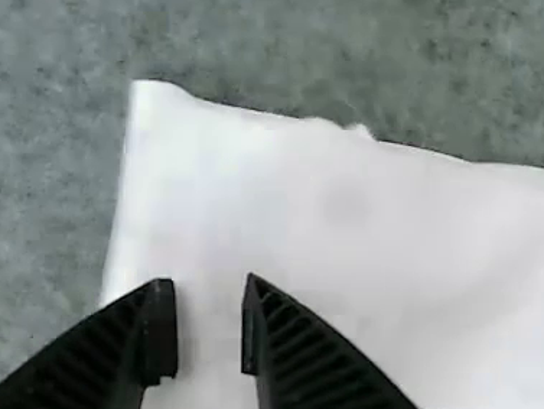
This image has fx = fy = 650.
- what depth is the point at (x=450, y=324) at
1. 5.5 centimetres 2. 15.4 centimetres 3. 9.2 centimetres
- 2. 15.4 centimetres
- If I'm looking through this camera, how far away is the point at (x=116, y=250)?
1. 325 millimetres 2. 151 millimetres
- 2. 151 millimetres
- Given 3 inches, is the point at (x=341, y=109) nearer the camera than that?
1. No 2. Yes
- 1. No
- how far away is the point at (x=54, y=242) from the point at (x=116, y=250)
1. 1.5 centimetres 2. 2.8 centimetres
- 1. 1.5 centimetres
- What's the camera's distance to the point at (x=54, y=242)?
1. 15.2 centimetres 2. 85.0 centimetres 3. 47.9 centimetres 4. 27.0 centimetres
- 1. 15.2 centimetres
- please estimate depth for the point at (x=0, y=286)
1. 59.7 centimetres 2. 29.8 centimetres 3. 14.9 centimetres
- 3. 14.9 centimetres
